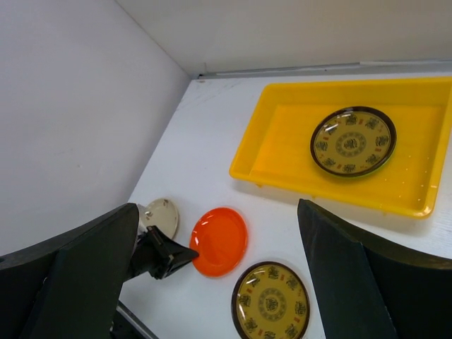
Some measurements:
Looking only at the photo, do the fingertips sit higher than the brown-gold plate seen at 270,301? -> yes
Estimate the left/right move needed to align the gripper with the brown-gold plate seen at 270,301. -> right: 83 mm
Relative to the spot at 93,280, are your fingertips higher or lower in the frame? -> higher
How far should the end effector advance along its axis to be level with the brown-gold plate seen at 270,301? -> 59 mm
